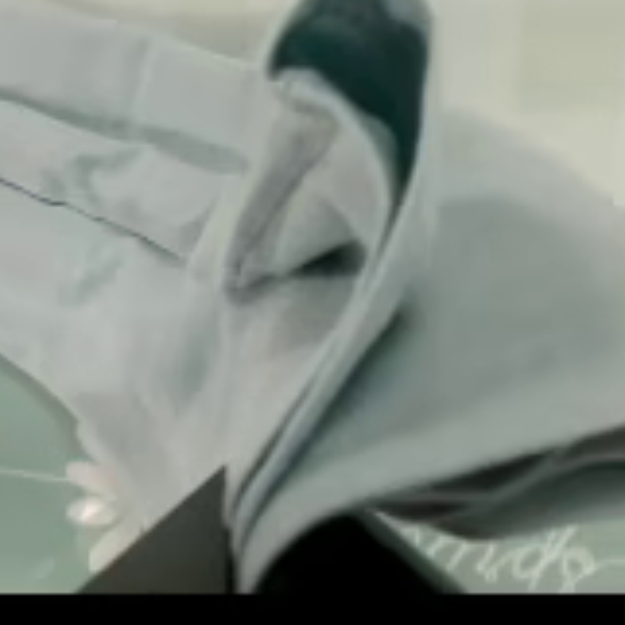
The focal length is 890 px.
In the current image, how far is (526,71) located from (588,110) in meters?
0.029

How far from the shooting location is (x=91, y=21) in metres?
0.423

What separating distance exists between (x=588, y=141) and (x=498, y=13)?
0.205 ft

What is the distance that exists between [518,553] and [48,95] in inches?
11.76

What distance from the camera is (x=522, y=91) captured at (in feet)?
1.170

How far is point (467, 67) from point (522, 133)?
3.5 cm

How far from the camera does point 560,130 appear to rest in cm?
35.2

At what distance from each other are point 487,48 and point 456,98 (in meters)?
0.022

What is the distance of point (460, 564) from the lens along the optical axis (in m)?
0.371

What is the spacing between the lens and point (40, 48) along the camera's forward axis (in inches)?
16.75

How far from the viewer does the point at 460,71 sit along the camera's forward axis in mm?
365

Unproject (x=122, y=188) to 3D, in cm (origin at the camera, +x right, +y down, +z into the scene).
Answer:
(-8.9, -5.8, 41.0)

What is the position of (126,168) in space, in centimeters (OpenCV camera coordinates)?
(-8.7, -6.7, 41.1)

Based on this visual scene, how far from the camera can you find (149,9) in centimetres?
42.0

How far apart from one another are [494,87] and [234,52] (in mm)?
118

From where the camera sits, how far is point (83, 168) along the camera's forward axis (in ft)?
1.364

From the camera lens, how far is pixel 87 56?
1.373ft

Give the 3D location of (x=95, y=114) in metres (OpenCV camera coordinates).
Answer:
(-0.103, -0.094, 0.418)
